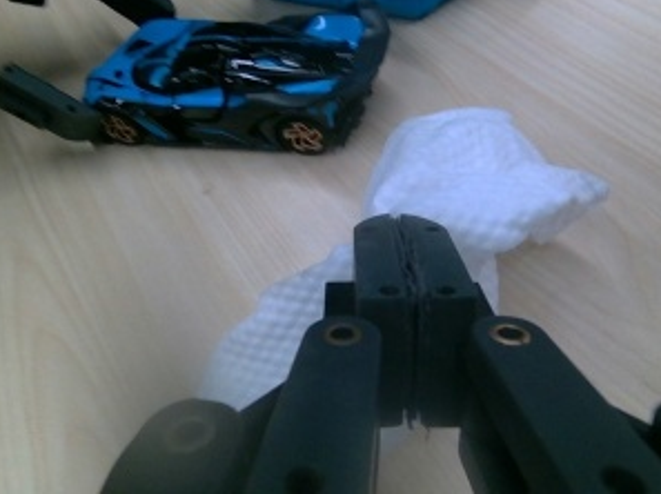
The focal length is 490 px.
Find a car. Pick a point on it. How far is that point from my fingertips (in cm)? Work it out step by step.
Where the fingertips would meet: pixel (391, 254), depth ≈ 11.2 cm
Car: pixel (208, 83), depth ≈ 20.1 cm
Ahead = object depth − fingertip depth = 20.1 − 11.2 = 8.9 cm
Right of the fingertips ≈ -6.9 cm
Down from the fingertips ≈ -6.6 cm
Total distance = √(ahead² + right² + down²) = √(8.9² + (-6.9)² + (-6.6)²) = 13.1 cm
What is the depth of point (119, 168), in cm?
22.2
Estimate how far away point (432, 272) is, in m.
0.081
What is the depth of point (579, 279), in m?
0.161
